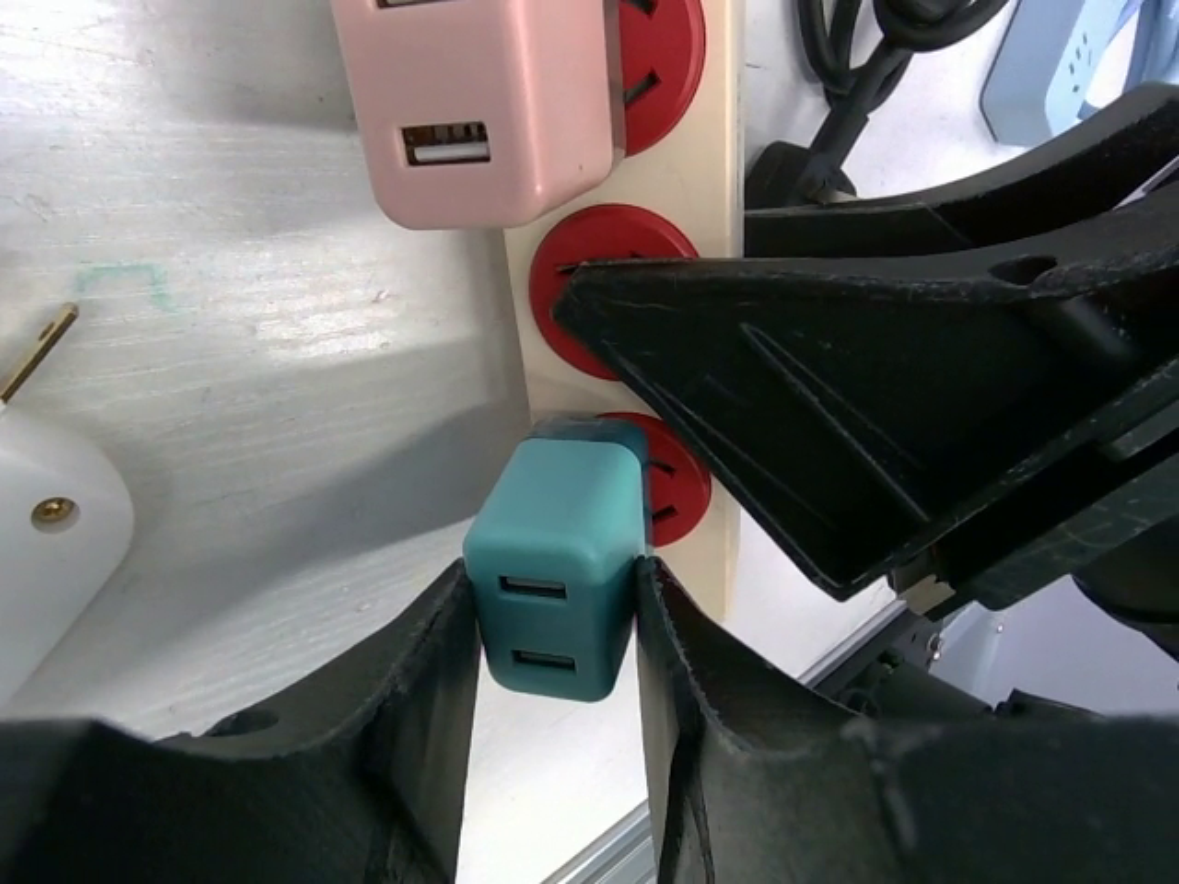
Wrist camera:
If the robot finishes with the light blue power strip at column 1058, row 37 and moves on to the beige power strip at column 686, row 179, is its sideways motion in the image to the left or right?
Left
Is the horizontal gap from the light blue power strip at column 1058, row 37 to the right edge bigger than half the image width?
No
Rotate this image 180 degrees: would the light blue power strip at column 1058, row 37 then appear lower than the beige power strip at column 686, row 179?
Yes
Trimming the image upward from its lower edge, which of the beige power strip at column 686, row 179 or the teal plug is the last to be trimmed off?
The beige power strip
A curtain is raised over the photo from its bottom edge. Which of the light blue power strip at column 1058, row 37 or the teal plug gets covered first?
The teal plug
